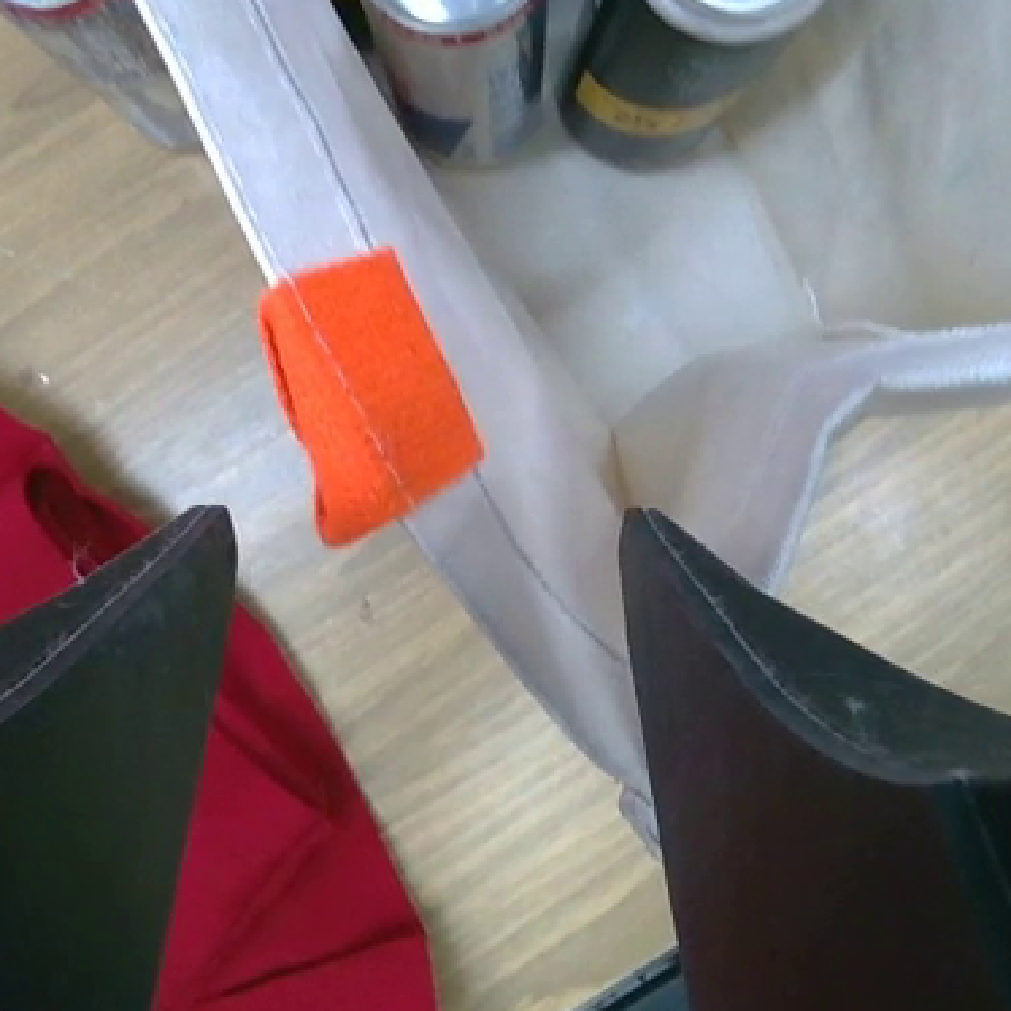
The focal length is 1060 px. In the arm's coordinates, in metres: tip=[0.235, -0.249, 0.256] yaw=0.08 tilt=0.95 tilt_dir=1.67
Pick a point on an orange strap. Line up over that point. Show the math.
Orange strap: pixel (368, 393)
Spot straight below the gripper: (424, 532)
Error right in the picture ~ -0.007 m
Error up in the picture ~ 0.020 m
Picture right, in the arm's axes = (cos(yaw), sin(yaw)) = (cos(0.08), sin(0.08)) = (0.997, 0.080)
Picture up, in the arm's axes = (-sin(yaw), cos(yaw)) = (-0.080, 0.997)
Move = error right * picture right + error up * picture up = -0.007 * (0.997, 0.080) + 0.020 * (-0.080, 0.997) = (-0.009, 0.019) m
New position = tip + move = (0.235, -0.249) + (-0.009, 0.019) = (0.226, -0.230) m
Length of the move = sqrt((-0.009)**2 + 0.019**2) = 0.021 m
Lined up already (within 0.02 m)? 0.021 >= 0.02, so no
